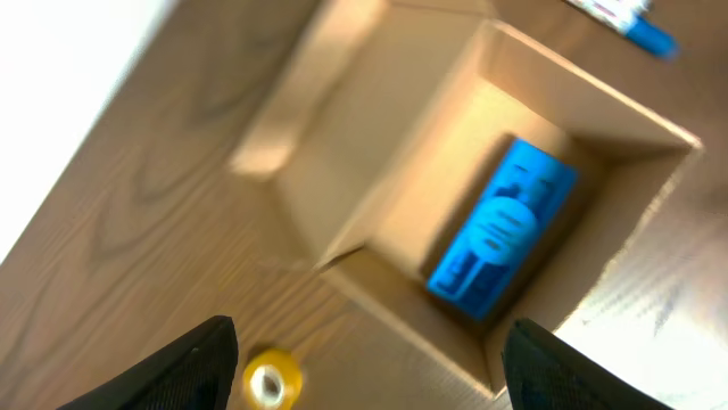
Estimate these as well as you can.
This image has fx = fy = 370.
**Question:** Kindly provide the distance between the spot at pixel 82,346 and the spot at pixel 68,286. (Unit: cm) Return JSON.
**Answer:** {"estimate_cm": 7.1}

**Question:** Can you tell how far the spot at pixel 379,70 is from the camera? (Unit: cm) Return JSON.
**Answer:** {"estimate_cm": 28.8}

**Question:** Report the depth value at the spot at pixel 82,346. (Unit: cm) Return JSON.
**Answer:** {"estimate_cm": 42.0}

